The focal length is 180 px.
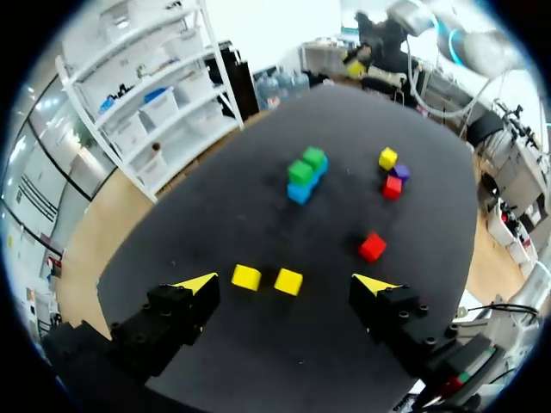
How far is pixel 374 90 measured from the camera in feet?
3.750

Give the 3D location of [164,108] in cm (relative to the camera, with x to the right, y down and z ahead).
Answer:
(-89.3, -75.8, 97.6)

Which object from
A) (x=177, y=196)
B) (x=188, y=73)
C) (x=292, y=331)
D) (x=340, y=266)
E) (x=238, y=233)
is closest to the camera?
(x=292, y=331)

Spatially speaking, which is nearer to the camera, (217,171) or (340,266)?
(340,266)

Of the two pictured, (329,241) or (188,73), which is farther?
(188,73)

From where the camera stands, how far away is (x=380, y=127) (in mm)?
437

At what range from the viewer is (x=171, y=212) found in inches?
14.28

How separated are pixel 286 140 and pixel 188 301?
17.05 inches

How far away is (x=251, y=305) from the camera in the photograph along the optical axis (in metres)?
0.248

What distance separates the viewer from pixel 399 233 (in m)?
0.274

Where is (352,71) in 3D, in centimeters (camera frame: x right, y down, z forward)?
(14.2, -28.7, 27.4)

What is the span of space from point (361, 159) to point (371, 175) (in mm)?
50

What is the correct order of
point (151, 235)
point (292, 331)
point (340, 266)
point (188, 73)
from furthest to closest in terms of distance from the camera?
point (188, 73) → point (151, 235) → point (340, 266) → point (292, 331)

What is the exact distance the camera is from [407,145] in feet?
1.276

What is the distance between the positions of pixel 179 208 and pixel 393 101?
1.639 metres

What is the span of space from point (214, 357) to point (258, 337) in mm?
86

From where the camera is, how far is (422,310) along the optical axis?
0.054 m

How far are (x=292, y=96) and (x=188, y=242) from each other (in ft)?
6.452

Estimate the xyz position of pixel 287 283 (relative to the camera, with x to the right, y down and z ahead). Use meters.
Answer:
(0.005, 0.100, 0.235)

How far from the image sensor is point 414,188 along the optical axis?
0.318 m

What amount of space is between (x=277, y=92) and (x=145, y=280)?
2050 mm

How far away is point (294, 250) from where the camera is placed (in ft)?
0.942
